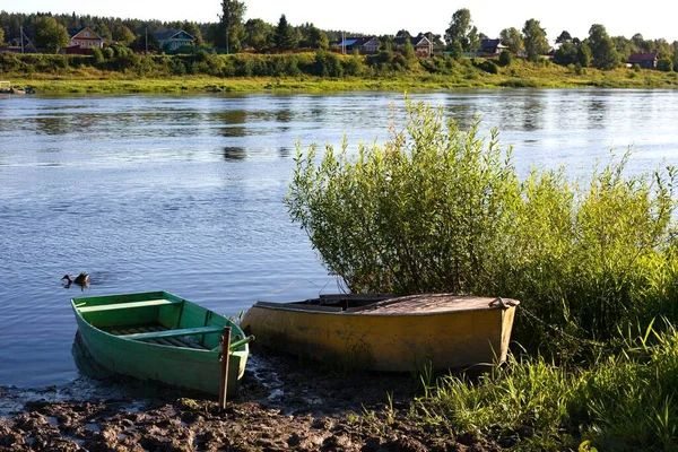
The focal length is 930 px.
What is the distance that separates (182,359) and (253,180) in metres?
18.0

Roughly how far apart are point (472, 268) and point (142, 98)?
64.5 meters

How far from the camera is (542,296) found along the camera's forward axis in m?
10.9

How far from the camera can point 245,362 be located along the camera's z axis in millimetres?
10297

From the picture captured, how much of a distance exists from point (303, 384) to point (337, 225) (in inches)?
101

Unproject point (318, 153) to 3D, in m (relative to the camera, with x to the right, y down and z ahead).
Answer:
(-0.75, -2.61, 33.09)

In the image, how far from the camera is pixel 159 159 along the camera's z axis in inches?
1280

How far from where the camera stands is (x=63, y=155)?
1337 inches

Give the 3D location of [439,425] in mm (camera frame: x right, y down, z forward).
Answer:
(918, 1830, 8492)

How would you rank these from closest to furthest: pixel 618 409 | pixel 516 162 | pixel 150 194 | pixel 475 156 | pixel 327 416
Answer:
pixel 618 409 < pixel 327 416 < pixel 475 156 < pixel 150 194 < pixel 516 162

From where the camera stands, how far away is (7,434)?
8625 millimetres

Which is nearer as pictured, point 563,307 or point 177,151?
point 563,307

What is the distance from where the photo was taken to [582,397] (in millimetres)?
8445

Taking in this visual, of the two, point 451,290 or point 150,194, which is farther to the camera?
point 150,194

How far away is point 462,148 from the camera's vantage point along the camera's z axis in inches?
459

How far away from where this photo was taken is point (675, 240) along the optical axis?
12.1m

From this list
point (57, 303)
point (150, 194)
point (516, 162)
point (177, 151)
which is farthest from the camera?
point (177, 151)

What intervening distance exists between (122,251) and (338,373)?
897cm

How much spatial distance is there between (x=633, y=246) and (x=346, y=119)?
3797cm

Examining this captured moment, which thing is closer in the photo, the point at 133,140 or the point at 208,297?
the point at 208,297

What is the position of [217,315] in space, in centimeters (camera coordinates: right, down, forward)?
(-147, 109, 1119)

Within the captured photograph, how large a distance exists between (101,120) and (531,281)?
4143cm

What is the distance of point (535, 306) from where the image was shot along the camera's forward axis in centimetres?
1091
